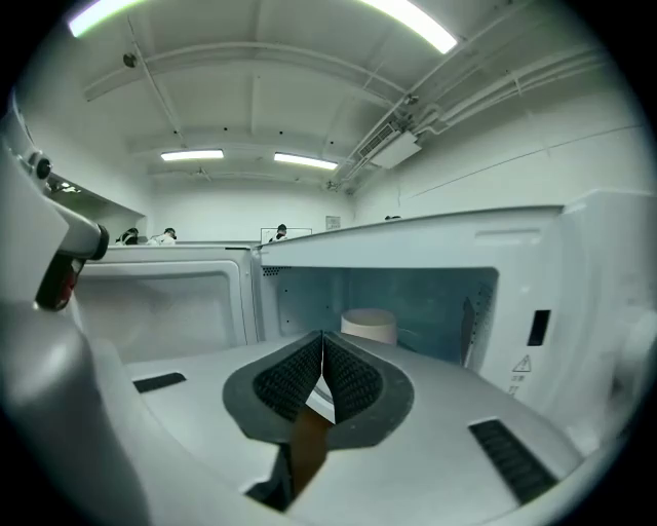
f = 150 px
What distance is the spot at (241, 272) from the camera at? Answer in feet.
0.7 feet.
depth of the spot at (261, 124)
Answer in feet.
7.1 feet.
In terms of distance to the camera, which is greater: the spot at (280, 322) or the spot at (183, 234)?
The spot at (183, 234).
